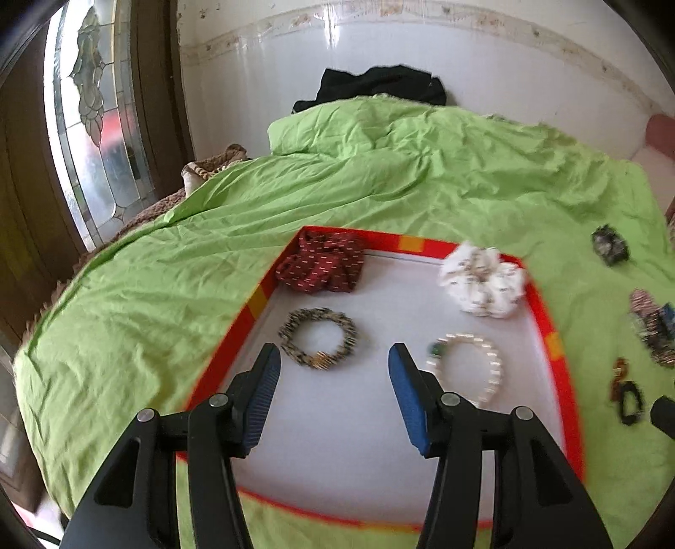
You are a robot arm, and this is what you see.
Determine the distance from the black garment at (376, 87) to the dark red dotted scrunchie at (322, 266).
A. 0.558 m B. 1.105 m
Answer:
A
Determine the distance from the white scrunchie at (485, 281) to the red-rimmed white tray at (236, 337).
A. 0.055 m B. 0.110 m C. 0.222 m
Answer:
C
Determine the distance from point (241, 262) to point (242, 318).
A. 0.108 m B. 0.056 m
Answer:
A
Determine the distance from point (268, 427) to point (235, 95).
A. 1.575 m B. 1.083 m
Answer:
B
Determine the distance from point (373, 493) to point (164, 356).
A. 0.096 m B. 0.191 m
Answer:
B
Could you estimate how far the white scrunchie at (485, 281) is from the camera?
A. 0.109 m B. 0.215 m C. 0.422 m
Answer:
B
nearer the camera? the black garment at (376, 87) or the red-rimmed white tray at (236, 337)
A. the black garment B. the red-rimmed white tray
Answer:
B
